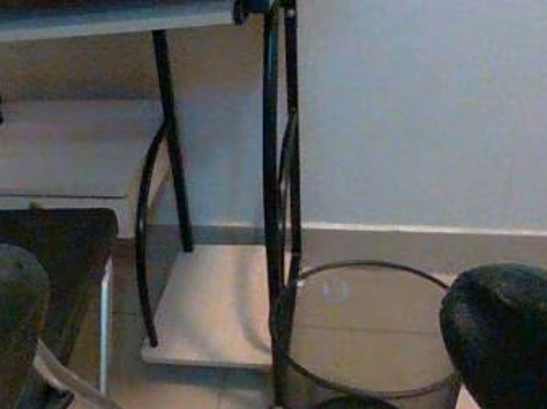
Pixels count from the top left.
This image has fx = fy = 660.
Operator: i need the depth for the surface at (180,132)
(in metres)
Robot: 1.233
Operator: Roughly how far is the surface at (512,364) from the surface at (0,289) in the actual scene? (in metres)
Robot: 0.068
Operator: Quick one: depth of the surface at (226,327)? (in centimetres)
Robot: 111.9
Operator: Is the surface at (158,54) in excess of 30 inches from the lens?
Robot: yes
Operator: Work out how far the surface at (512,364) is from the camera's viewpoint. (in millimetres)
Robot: 90
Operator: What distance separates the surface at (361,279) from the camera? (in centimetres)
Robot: 97.1
